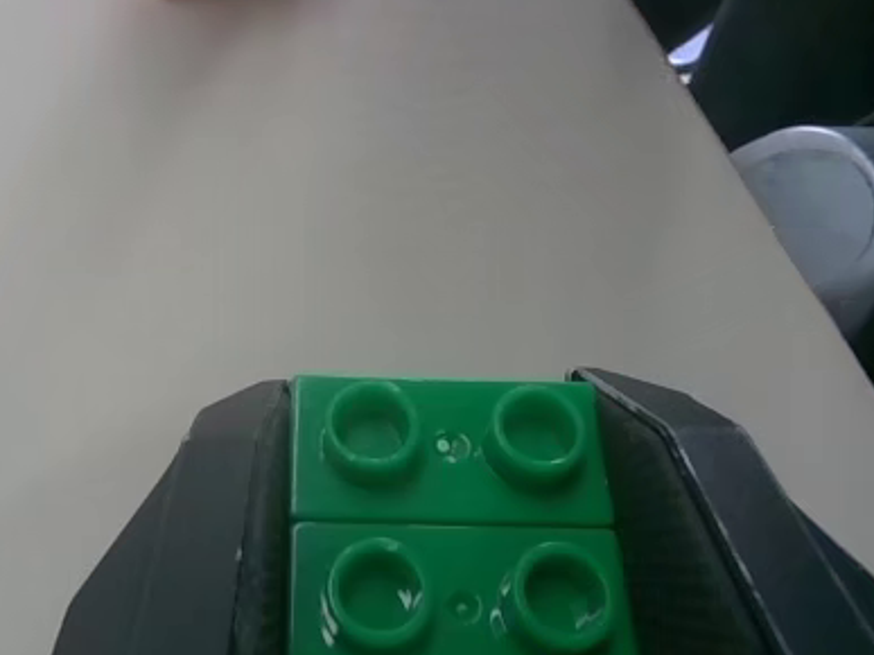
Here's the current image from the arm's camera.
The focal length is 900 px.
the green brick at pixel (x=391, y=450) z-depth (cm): 9
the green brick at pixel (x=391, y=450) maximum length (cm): 3
